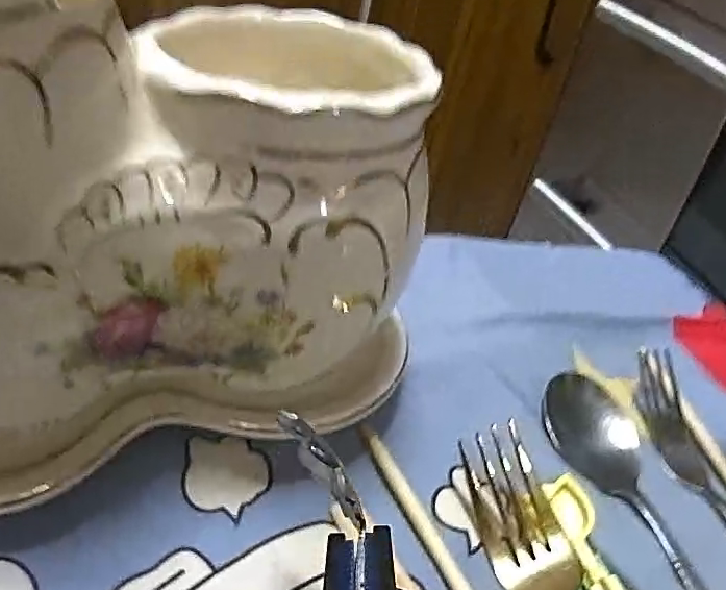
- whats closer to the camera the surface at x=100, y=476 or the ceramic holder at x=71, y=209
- The ceramic holder at x=71, y=209
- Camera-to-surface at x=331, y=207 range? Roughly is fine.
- 15 cm
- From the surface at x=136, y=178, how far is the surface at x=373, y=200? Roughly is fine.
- 5 cm
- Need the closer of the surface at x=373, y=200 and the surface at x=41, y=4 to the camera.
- The surface at x=41, y=4
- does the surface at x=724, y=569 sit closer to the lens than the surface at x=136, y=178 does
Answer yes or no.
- No
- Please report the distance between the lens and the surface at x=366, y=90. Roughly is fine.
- 18 cm
